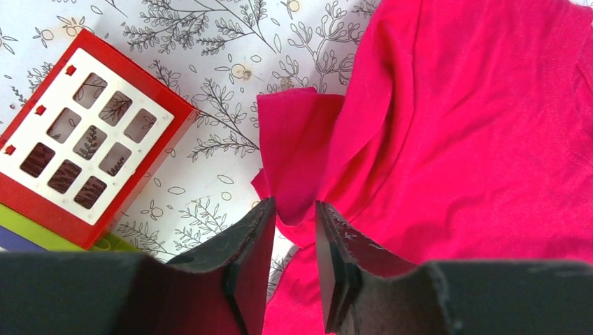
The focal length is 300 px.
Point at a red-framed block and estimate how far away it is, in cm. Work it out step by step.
Location: (87, 136)
Edges: (29, 218), (142, 69)
Apparent span = √((142 - 29)² + (218 - 69)²) = 187 px
Actual span ≈ 9.6 cm
Depth = focal length × actual span / apparent span = 300 × 9.6 / 187 = 15.4 cm
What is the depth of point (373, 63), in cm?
19.2
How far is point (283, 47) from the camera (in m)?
0.19
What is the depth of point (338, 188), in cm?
20.2
